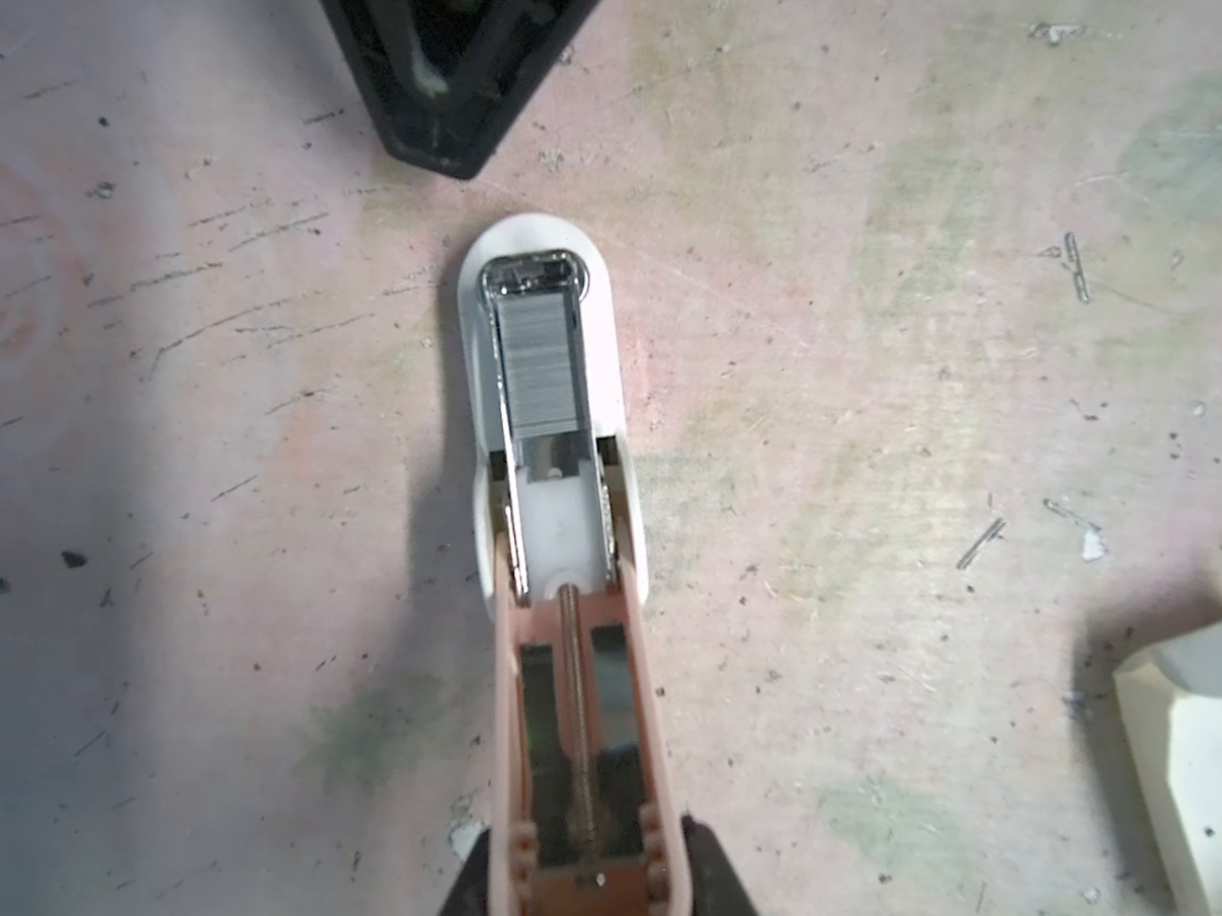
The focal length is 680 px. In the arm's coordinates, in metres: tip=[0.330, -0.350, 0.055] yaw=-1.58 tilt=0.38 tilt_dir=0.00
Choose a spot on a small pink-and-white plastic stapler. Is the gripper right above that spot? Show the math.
Small pink-and-white plastic stapler: at (562, 535)
Where the gripper would land: (586, 854)
Gap right in the picture ≈ -0.004 m
Gap up in the picture ≈ 0.037 m
Picture right, in the arm's axes = (cos(yaw), sin(yaw)) = (cos(-1.58), sin(-1.58)) = (-0.009, -1.000)
Picture up, in the arm's axes = (-sin(yaw), cos(yaw)) = (1.000, -0.009)
Move = gap right · picture right + gap up · picture up = -0.004 · (-0.009, -1.000) + 0.037 · (1.000, -0.009) = (0.037, 0.004) m
Goal = tip + move = (0.330, -0.350) + (0.037, 0.004) = (0.367, -0.346) m
Distance to move = √(0.037² + 0.004²) = 0.037 m
Lined up (within 0.02 m)? 0.037 ≥ 0.02, so no
